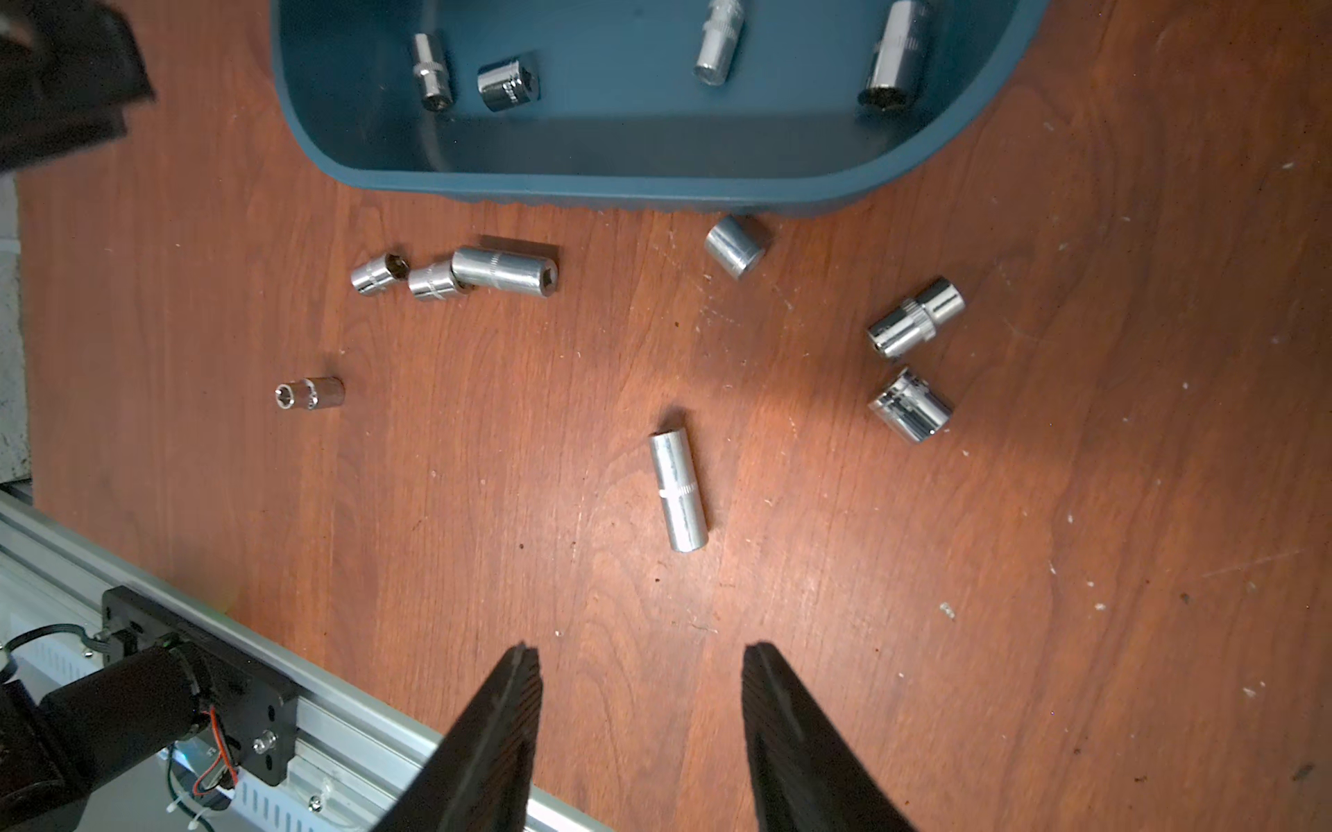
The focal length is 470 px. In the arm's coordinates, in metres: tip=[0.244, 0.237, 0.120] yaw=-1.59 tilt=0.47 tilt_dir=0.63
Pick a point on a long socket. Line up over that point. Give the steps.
Long socket: pixel (678, 491)
Spot straight below the gripper: (730, 514)
Error right in the picture ≈ -0.019 m
Error up in the picture ≈ 0.012 m
Picture right, in the arm's axes = (cos(yaw), sin(yaw)) = (cos(-1.59), sin(-1.59)) = (-0.019, -1.000)
Picture up, in the arm's axes = (-sin(yaw), cos(yaw)) = (1.000, -0.019)
Move = error right × picture right + error up × picture up = -0.019 × (-0.019, -1.000) + 0.012 × (1.000, -0.019) = (0.012, 0.019) m
Target = tip + move = (0.244, 0.237) + (0.012, 0.019) = (0.256, 0.256) m
Distance to move = √(0.012² + 0.019²) = 0.022 m
Lined up already (within 0.02 m)? 0.022 ≥ 0.02, so no
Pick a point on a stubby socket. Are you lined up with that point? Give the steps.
Stubby socket: pixel (736, 246)
Spot straight below the gripper: (730, 514)
Error right in the picture ≈ 0.003 m
Error up in the picture ≈ 0.101 m
Picture right, in the arm's axes = (cos(yaw), sin(yaw)) = (cos(-1.59), sin(-1.59)) = (-0.019, -1.000)
Picture up, in the arm's axes = (-sin(yaw), cos(yaw)) = (1.000, -0.019)
Move = error right × picture right + error up × picture up = 0.003 × (-0.019, -1.000) + 0.101 × (1.000, -0.019) = (0.101, -0.005) m
Target = tip + move = (0.244, 0.237) + (0.101, -0.005) = (0.345, 0.232) m
Distance to move = √(0.101² + (-0.005)²) = 0.101 m
Lined up (within 0.02 m)? 0.101 ≥ 0.02, so no
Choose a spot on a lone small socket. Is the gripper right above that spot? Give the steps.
Lone small socket: pixel (309, 394)
Spot straight below the gripper: (730, 514)
Error right in the picture ≈ -0.222 m
Error up in the picture ≈ 0.045 m
Picture right, in the arm's axes = (cos(yaw), sin(yaw)) = (cos(-1.59), sin(-1.59)) = (-0.019, -1.000)
Picture up, in the arm's axes = (-sin(yaw), cos(yaw)) = (1.000, -0.019)
Move = error right × picture right + error up × picture up = -0.222 × (-0.019, -1.000) + 0.045 × (1.000, -0.019) = (0.049, 0.221) m
Target = tip + move = (0.244, 0.237) + (0.049, 0.221) = (0.293, 0.458) m
Distance to move = √(0.049² + 0.221²) = 0.226 m
Lined up (within 0.02 m)? 0.226 ≥ 0.02, so no
